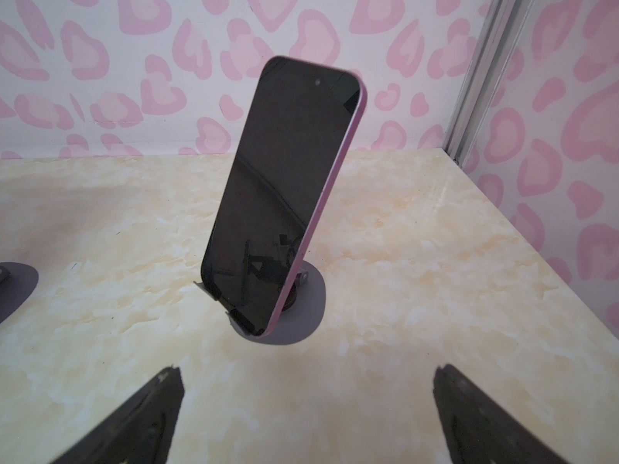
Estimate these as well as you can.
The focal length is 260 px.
### I'd like the distance from the camera to point <436, 132>. (Unit: inches)
approx. 17.7 inches

### What's the distance from my viewpoint to point <510, 363> in inches?
approx. 7.5 inches

### Give the depth of point <67, 83> relative to the camera. (Unit: inches)
approx. 14.5 inches

### How far off is point <191, 282> from point <257, 387> in inches?
approx. 4.3 inches

### Give me the range from the camera to point <191, 282>. (Unit: inches)
approx. 9.2 inches

### Guess how far point <257, 387> is from the lens. (Unit: inches)
approx. 6.9 inches

### What distance is point <430, 314> from the camera at in inches?
approx. 8.5 inches

